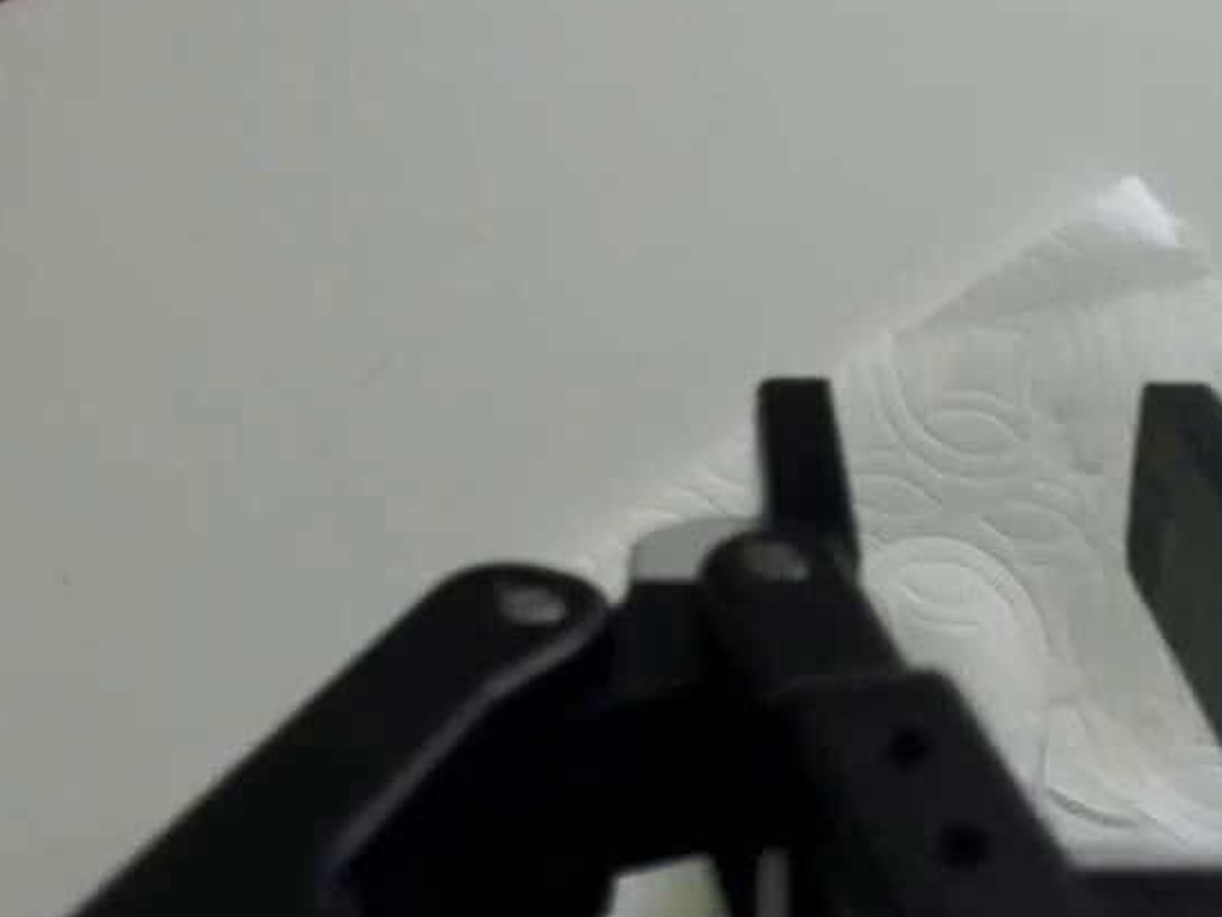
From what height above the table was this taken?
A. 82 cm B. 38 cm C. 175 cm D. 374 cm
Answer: B
